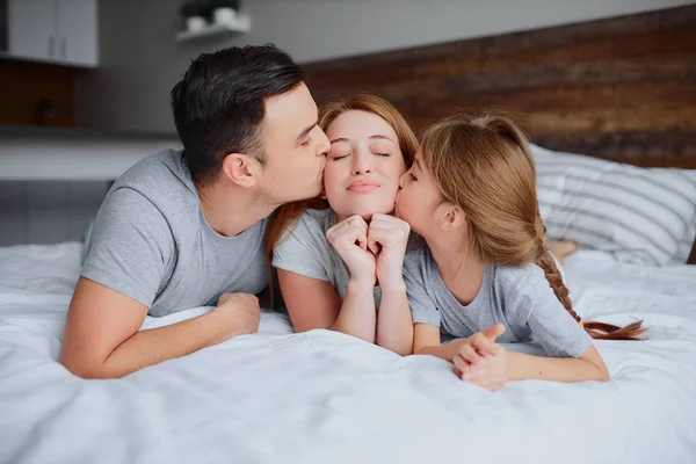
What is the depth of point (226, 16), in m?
3.567
